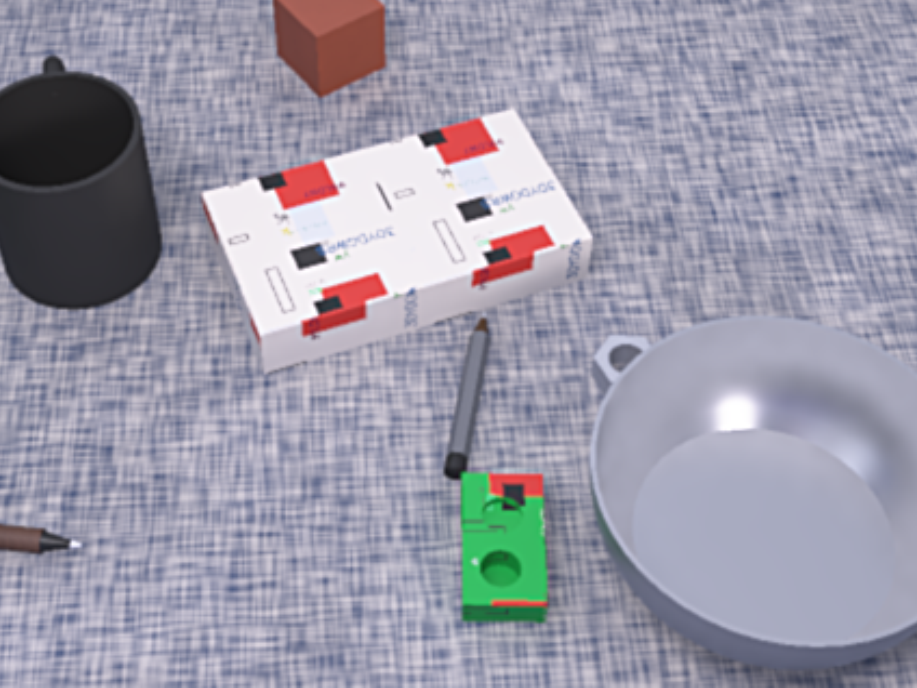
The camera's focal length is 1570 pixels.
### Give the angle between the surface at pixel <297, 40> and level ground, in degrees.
90°

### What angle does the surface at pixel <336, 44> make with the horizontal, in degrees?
90°

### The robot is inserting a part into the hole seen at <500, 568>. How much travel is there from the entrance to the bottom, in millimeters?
12 millimetres

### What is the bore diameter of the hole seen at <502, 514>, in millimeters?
17 millimetres

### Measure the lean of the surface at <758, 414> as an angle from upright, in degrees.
40°

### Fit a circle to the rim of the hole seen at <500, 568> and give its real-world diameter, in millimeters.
17 millimetres

